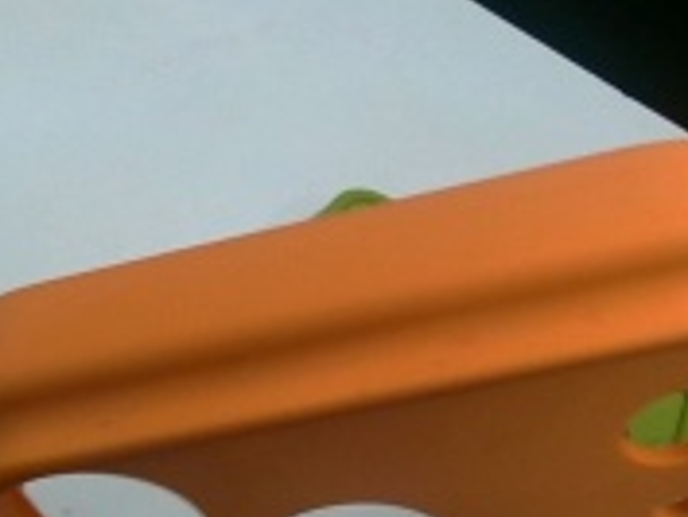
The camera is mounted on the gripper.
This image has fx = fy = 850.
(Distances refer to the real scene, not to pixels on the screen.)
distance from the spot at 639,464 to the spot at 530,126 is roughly 38 cm
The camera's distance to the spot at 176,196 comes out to 31 cm.
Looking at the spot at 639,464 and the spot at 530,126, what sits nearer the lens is the spot at 639,464.
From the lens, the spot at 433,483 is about 6 cm away.
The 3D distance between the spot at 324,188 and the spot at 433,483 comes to 28 cm.
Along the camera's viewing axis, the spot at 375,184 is 35 cm out.
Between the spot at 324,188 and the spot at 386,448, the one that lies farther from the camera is the spot at 324,188.
